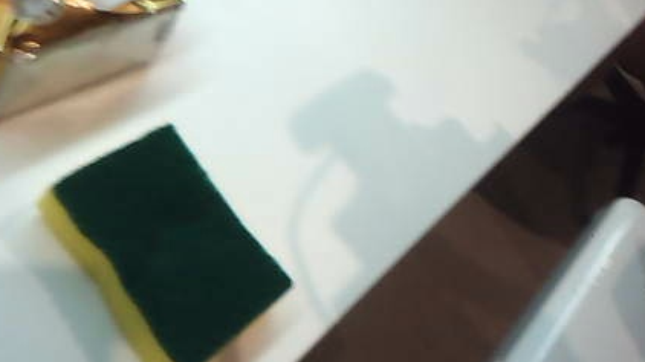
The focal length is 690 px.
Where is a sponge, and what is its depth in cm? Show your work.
Location: (184, 277)
Edge pixels: (94, 162), (230, 339)
Span in pixels = sqrt((230 - 94)^2 + (339 - 162)^2) = 223 px
Physical span: about 9.9 cm
Depth = focal length * physical span / span in pixels = 690 * 9.9 / 223 = 30.6 cm
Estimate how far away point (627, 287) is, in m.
0.49
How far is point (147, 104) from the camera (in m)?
0.38
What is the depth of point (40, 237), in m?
0.31
